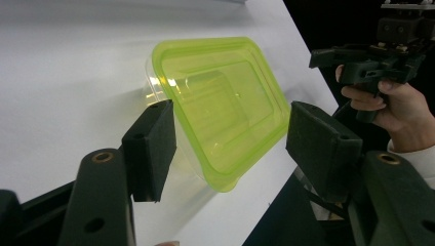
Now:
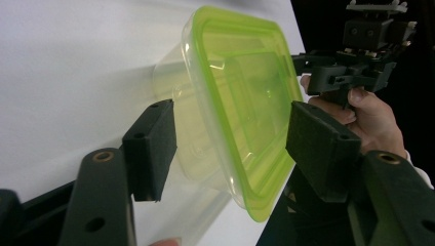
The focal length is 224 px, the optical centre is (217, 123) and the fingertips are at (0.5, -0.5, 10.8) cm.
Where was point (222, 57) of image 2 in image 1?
[189, 75]
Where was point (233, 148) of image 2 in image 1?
[195, 141]
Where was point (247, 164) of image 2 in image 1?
[214, 153]
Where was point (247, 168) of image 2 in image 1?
[216, 156]
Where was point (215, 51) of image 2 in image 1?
[183, 70]
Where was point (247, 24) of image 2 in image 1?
[211, 44]
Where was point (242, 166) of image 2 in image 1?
[203, 153]
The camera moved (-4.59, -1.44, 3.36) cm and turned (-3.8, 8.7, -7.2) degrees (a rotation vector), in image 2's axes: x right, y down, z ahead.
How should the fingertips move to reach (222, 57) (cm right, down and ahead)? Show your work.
Match in image 1: (189, 75)
Lens distortion: small
Corrected for the turn = (189, 75) rotated by (3.8, -8.7, 7.2) degrees = (160, 52)
Parallax in x = 160 - 222 = -62 px
Pixels from centre = 160 - 217 = -57 px
Depth = (focal length * move right - pixels from centre * move ahead) / parallax = (224 * (-4.59) - (-57) * 3.36) / (-62) = (-1028.16 - (-191.52)) / (-62) = -836.64 / (-62) = 13.5 cm
Right of the camera = (x - centre x) * depth / focal length = (222 - 217) * 13.5 / 224 = 0.3 cm
Down from the camera = (y - centre y) * depth / focal length = (57 - 123) * 13.5 / 224 = -4.0 cm
From the fingertips = (right, down, depth) - fingertips = (0.3, -4.0, 13.5) - (0.5, -0.5, 10.8) = (-0.2, -3.5, 2.7) cm
Would the fingertips close on that exact spot? no
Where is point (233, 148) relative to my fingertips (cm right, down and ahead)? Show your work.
Match in image 1: (195, 141)
Lens distortion: small
Corrected for the turn = (195, 141) rotated by (3.8, -8.7, 7.2) degrees = (159, 121)
Parallax in x = 159 - 233 = -74 px
Pixels from centre = 159 - 217 = -58 px
Depth = (focal length * move right - pixels from centre * move ahead) / parallax = (224 * (-4.59) - (-58) * 3.36) / (-74) = (-1028.16 - (-194.88)) / (-74) = -833.28 / (-74) = 11.3 cm
Right of the camera = (x - centre x) * depth / focal length = (233 - 217) * 11.3 / 224 = 0.8 cm
Down from the camera = (y - centre y) * depth / focal length = (148 - 123) * 11.3 / 224 = 1.3 cm
From the fingertips = (right, down, depth) - fingertips = (0.8, 1.3, 11.3) - (0.5, -0.5, 10.8) = (0.3, 1.8, 0.5) cm
Would the fingertips close on that exact spot? no
